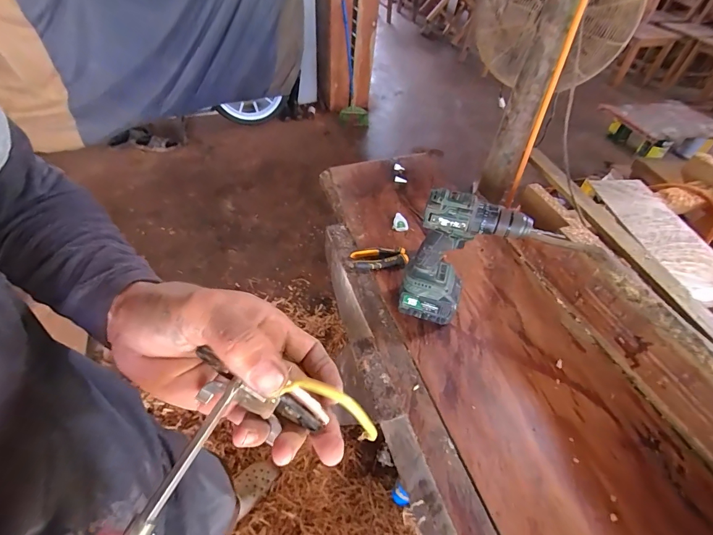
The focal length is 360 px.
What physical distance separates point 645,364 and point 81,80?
2.736 metres

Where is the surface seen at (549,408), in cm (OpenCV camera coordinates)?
(32.3, 23.5, 60.5)

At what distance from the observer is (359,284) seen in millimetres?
766

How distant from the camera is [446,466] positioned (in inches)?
21.27

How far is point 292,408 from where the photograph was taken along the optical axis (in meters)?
0.212

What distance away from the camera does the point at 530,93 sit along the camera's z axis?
2.956ft

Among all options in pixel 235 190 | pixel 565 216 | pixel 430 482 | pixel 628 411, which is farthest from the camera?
pixel 235 190

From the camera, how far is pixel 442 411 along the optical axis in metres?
0.595

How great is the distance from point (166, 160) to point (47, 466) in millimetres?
2448

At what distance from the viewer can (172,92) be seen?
205.4 centimetres

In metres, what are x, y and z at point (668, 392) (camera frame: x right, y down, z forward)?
(0.505, 0.202, 0.584)

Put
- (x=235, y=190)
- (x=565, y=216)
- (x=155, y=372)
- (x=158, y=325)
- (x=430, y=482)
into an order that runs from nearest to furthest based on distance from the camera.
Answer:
(x=158, y=325) < (x=155, y=372) < (x=430, y=482) < (x=565, y=216) < (x=235, y=190)

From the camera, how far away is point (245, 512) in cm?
106.6

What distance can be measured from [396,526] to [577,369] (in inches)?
22.15

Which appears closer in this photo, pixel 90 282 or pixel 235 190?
pixel 90 282

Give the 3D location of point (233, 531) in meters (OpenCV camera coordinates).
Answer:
(-0.354, 0.759, 1.037)

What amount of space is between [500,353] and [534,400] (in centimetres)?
9.5

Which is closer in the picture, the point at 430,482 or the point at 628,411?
the point at 430,482

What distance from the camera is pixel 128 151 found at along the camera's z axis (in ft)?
7.833

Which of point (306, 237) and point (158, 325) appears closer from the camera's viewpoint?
point (158, 325)

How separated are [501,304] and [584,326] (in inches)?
6.29

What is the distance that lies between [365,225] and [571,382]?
0.543 m

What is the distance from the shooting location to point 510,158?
1.028 m
